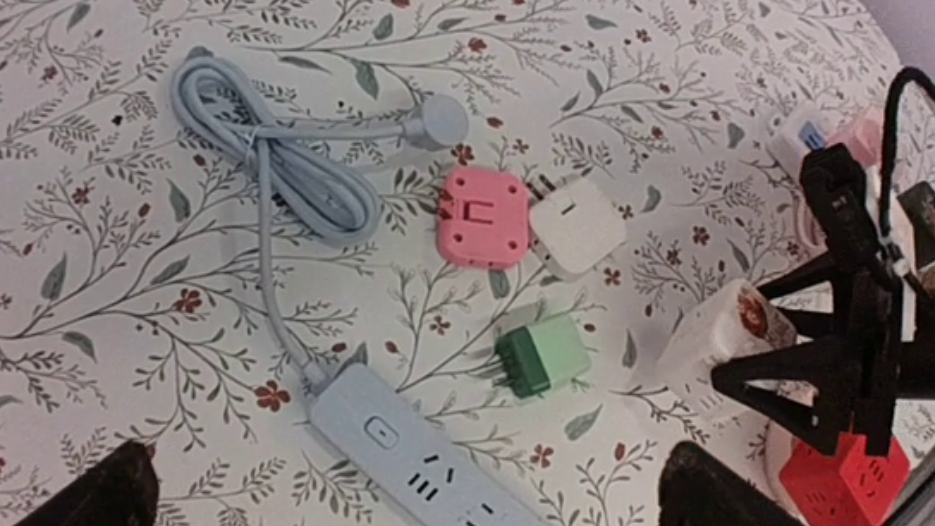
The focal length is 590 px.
In the robot's view, is the glossy red square socket at (x=483, y=201) wider than 3 inches? Yes or no?
no

Looking at the picture, would you say the glossy red square socket at (x=483, y=201) is left or right of the red adapter at (x=846, y=492)?
left

Does the red adapter at (x=846, y=492) need to move down or up in the image so that it reaches the glossy red square socket at (x=483, y=201)?
up

